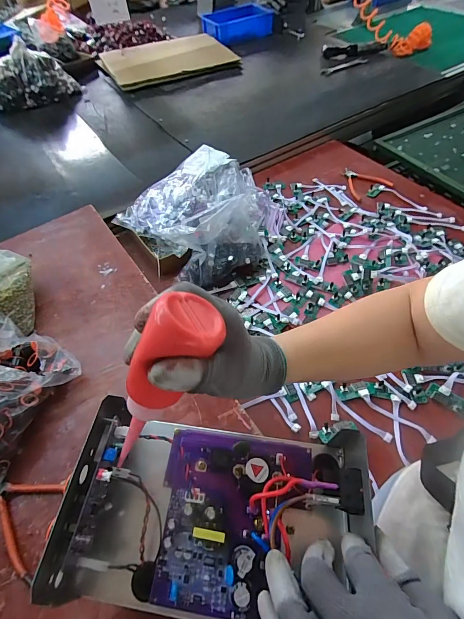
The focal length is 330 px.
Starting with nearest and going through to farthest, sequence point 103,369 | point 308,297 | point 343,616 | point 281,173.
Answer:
point 343,616 < point 103,369 < point 308,297 < point 281,173

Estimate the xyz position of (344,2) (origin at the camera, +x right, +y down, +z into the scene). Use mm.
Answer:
(594, -1636, 1807)

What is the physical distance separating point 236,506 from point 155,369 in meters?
0.173

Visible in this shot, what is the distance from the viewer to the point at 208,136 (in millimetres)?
1039

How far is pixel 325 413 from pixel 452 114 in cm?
120.7

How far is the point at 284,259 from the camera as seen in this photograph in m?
0.763

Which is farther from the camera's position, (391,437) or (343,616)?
(391,437)

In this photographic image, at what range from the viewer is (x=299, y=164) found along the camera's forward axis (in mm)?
1039

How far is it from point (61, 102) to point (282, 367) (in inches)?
56.32

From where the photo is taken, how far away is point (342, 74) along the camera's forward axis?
1268 millimetres

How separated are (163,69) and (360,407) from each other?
143.6 cm

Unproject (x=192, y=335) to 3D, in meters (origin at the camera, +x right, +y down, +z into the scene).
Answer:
(-0.024, 0.016, 0.198)

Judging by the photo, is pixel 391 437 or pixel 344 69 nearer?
pixel 391 437

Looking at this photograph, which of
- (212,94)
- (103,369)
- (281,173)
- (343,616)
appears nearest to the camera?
(343,616)

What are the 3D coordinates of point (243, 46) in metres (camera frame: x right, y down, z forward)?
(0.048, -1.175, 1.491)

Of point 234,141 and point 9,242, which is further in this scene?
point 234,141

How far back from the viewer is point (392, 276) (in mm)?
709

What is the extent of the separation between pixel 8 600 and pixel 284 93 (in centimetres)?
142.8

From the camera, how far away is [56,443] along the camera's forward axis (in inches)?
18.12

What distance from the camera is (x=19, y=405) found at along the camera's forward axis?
453 mm

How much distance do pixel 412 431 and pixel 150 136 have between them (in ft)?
3.434

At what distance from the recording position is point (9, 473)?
0.433 metres

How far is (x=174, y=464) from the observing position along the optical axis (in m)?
0.317
